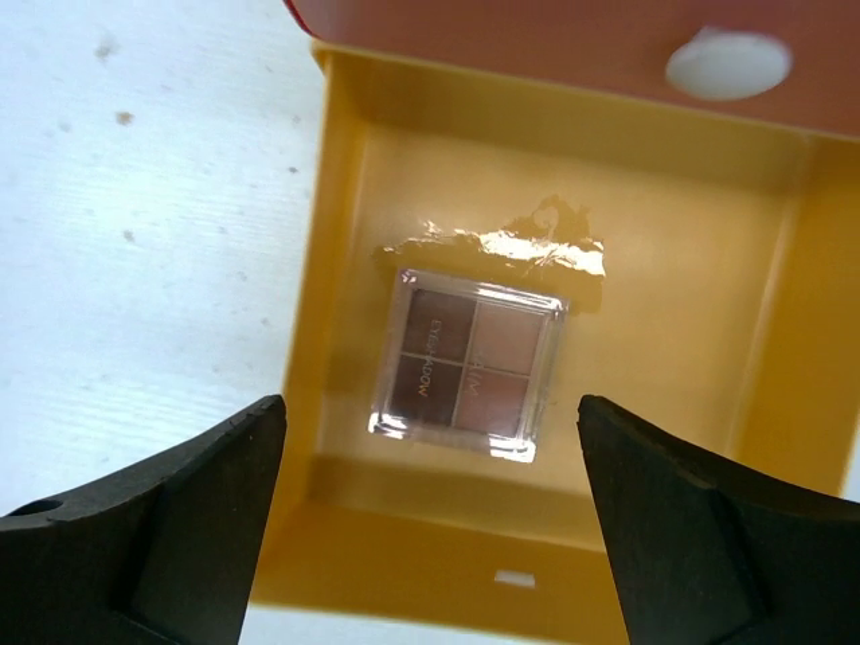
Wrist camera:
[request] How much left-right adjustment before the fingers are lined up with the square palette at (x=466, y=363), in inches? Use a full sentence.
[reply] The off-center distance of the square palette at (x=466, y=363) from the gripper centerline is 0.6 in to the right.
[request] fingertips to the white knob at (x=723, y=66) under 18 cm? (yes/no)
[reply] yes
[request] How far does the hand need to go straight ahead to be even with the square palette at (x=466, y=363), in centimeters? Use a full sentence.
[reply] Along the gripper's pointing direction, the square palette at (x=466, y=363) lies ahead of the fingertips by 4.8 cm.
